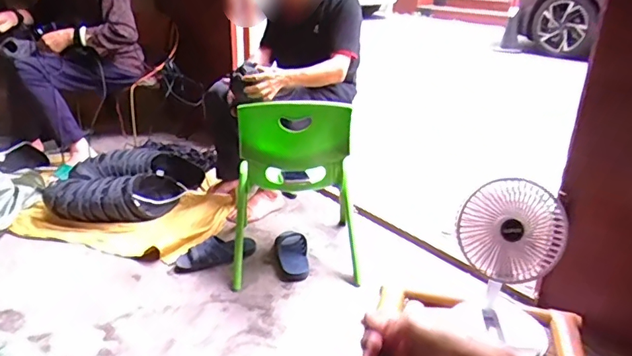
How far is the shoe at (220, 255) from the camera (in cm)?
149.3
